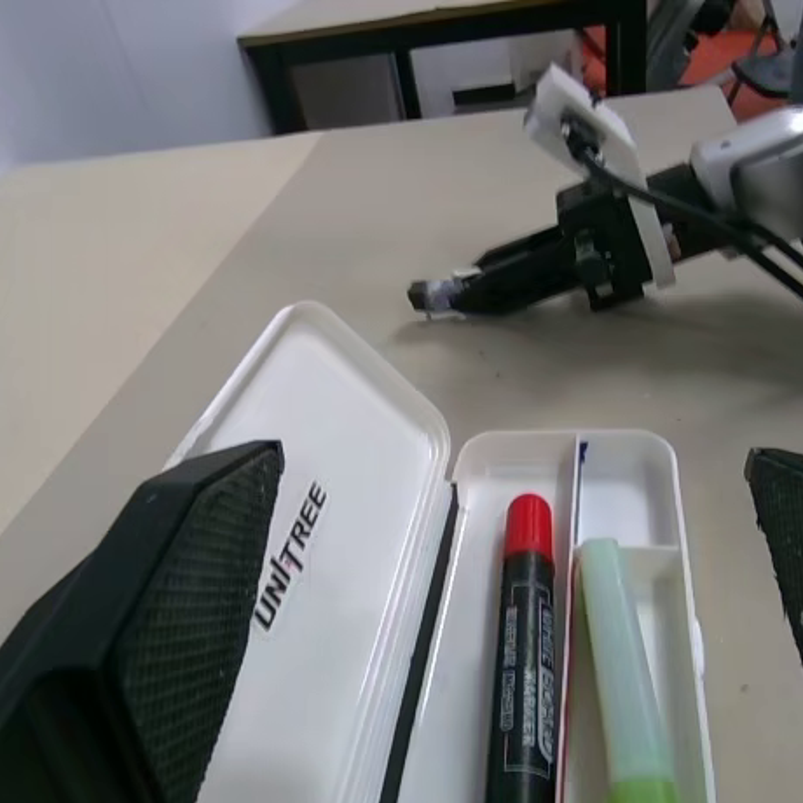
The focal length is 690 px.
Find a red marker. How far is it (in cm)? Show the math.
Location: (524, 716)
Edges: (496, 665), (554, 669)
Size in pixels = √((554 - 496)² + (669 - 665)²) = 58 px
True size ≈ 1.7 cm
Depth = focal length × true size / size in pixels = 690 × 1.7 / 58 = 20.2 cm
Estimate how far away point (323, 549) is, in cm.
20.9
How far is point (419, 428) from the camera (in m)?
0.272
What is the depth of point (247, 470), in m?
0.089
